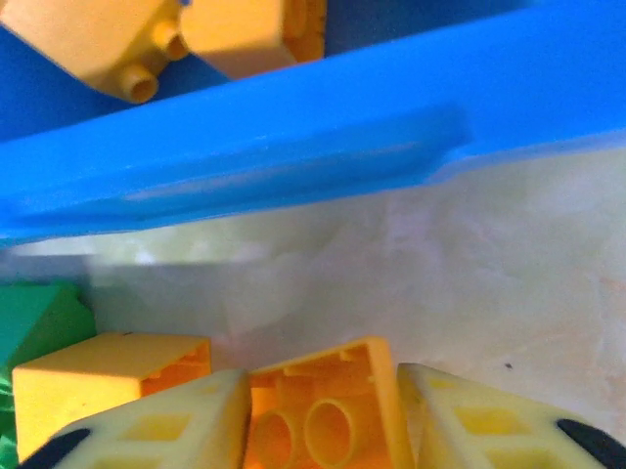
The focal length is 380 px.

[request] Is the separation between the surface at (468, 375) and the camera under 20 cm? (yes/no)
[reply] yes
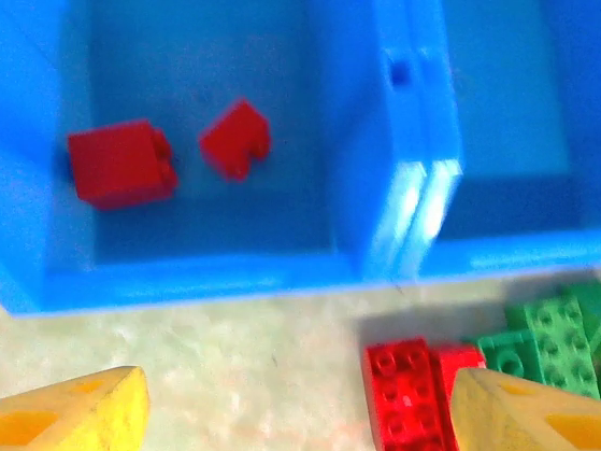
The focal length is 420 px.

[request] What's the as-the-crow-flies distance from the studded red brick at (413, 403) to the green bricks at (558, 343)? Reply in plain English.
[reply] About 8.3 cm, straight-line.
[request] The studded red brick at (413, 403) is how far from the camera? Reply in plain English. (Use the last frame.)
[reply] Its depth is about 20.9 cm.
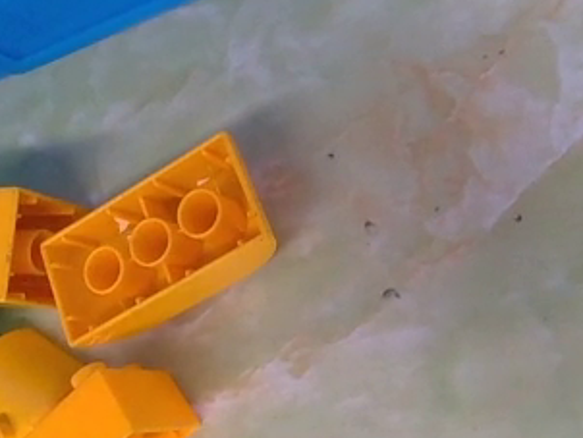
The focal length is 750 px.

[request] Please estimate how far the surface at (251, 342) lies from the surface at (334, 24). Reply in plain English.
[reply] Around 9.2 cm.
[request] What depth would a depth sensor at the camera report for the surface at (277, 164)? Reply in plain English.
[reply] Depth: 21.3 cm.
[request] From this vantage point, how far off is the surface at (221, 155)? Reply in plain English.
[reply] 20.0 cm.
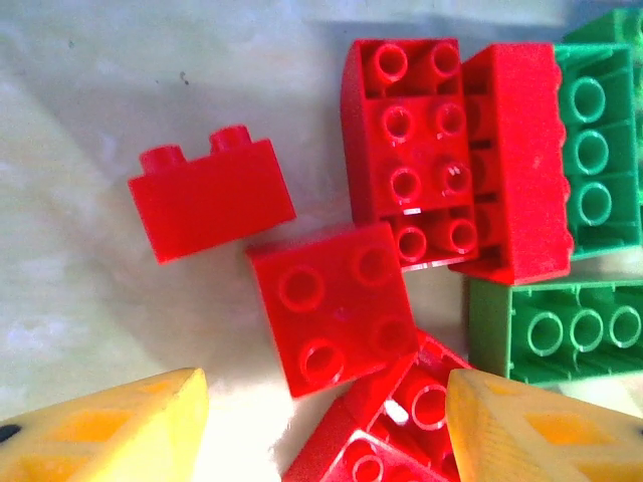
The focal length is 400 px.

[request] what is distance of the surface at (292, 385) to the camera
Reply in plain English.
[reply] The camera is 8.2 cm from the surface at (292, 385).
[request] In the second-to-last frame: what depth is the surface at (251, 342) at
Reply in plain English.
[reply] About 20.6 cm from the camera.
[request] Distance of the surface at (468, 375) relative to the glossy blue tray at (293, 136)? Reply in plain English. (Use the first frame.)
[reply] About 8.2 cm, straight-line.
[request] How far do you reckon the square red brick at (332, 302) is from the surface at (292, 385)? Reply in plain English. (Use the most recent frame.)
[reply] The distance is about 1.9 cm.
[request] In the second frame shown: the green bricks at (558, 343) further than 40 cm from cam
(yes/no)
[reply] no
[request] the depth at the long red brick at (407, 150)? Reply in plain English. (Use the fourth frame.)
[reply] About 10.8 cm.
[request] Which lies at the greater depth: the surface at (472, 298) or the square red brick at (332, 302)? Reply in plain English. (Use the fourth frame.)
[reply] The surface at (472, 298) is deeper.
